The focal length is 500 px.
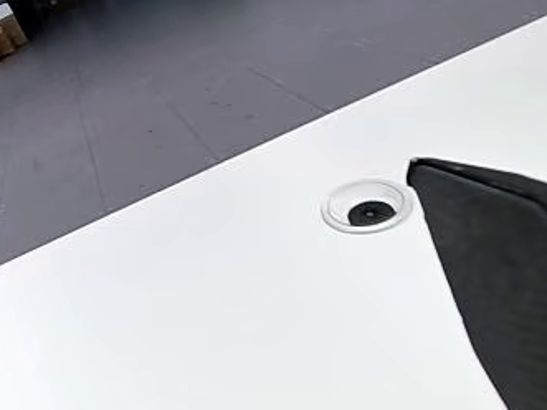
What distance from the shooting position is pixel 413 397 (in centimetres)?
26.4

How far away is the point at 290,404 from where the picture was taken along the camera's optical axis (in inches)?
10.86

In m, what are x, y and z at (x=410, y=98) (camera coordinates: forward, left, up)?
(0.494, -0.129, 0.103)

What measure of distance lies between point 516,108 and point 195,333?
317 millimetres

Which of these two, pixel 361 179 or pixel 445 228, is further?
pixel 361 179

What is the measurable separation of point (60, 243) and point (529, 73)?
0.453 metres

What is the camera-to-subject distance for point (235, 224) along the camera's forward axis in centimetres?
40.7

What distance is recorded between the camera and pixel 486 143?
1.349ft

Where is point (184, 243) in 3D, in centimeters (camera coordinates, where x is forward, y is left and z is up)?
(40.4, 7.3, -3.2)

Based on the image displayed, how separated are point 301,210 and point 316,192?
25 millimetres

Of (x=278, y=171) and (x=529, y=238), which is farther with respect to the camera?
(x=278, y=171)

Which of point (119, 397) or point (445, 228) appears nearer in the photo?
point (445, 228)

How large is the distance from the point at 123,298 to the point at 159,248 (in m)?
0.054

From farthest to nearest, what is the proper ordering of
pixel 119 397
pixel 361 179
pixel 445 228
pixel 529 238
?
pixel 361 179, pixel 119 397, pixel 445 228, pixel 529 238

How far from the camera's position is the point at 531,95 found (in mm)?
449

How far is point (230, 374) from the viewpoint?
0.298 m

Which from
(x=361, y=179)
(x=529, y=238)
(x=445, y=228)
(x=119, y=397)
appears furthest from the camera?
(x=361, y=179)

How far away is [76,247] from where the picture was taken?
0.439m

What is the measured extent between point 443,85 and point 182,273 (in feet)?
1.016

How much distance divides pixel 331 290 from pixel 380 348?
0.051 m

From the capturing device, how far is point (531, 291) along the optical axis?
7.1cm

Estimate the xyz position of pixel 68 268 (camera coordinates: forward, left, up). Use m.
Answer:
(0.417, 0.177, -0.055)

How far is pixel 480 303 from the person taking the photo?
8.3cm
